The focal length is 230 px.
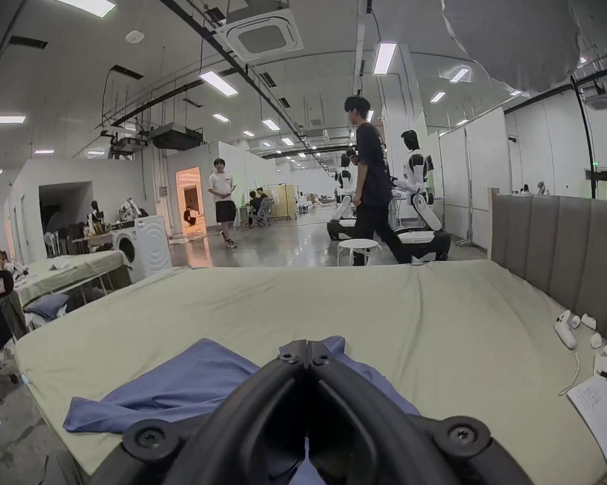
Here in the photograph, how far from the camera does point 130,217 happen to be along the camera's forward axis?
2.386 meters

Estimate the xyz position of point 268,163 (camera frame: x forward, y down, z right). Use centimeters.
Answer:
(819.1, -300.6, -130.7)

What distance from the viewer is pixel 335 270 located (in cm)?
109.8

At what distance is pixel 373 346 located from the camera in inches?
19.00

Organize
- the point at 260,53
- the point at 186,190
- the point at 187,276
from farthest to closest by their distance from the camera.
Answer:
the point at 186,190
the point at 260,53
the point at 187,276

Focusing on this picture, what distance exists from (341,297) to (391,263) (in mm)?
1982

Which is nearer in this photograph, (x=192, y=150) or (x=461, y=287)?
(x=461, y=287)

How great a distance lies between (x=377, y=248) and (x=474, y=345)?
125.4cm

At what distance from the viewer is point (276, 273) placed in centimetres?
110.7

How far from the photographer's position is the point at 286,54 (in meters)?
5.136

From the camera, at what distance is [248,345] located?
52.5cm

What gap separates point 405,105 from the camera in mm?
5103

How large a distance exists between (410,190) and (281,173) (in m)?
6.598

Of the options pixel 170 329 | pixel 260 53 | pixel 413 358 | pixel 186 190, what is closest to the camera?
pixel 413 358

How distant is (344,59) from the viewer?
537.5 centimetres

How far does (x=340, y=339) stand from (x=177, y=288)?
82.6 cm

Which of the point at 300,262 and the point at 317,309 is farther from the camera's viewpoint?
the point at 300,262

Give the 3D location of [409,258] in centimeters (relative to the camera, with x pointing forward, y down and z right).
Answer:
(238.3, 17.3, 119.2)

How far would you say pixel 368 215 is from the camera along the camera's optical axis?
6.334 feet

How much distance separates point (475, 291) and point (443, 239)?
190.2cm

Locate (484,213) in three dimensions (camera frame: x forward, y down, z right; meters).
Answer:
(2.409, -0.405, 2.430)

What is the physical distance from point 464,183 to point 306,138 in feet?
22.122

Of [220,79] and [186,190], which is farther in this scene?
[186,190]
